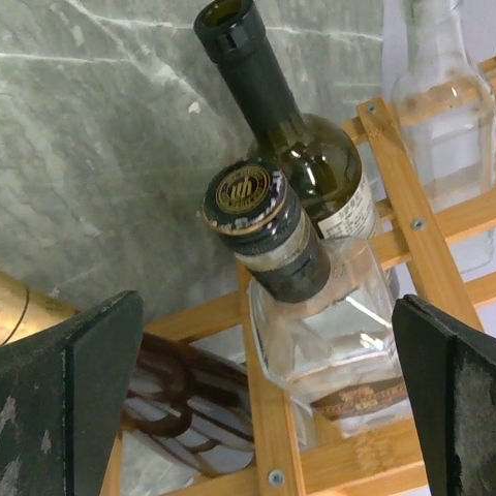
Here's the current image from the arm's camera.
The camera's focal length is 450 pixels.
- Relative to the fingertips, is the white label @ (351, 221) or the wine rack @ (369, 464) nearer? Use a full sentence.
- Between the wine rack and the white label @ (351, 221), the end-of-arm tool is nearest to the wine rack.
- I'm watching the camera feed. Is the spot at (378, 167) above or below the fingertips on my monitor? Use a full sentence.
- In the frame, the spot at (378, 167) is above the fingertips.
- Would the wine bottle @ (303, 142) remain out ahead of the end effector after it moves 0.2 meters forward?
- no
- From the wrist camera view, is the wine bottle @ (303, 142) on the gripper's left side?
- no
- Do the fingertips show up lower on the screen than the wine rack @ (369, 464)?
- No.
